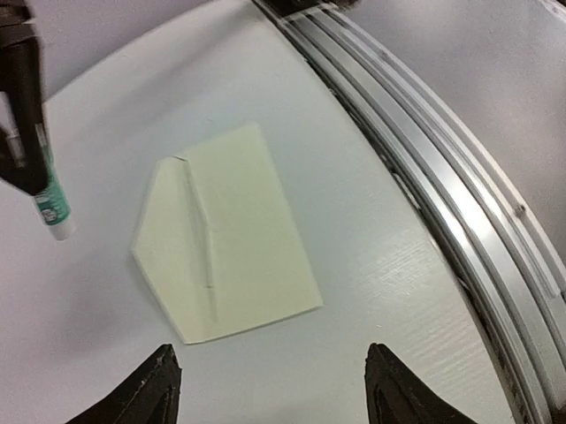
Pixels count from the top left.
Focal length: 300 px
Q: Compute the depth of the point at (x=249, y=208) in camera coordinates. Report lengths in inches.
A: 11.5 in.
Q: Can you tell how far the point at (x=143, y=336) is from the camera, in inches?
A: 10.3 in.
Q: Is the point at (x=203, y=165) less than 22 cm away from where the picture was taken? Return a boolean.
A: False
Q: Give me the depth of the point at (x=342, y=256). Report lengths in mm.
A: 252 mm.
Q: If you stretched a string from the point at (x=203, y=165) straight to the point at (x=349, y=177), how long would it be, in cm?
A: 15.9 cm.
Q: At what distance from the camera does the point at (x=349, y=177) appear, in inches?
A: 11.1 in.
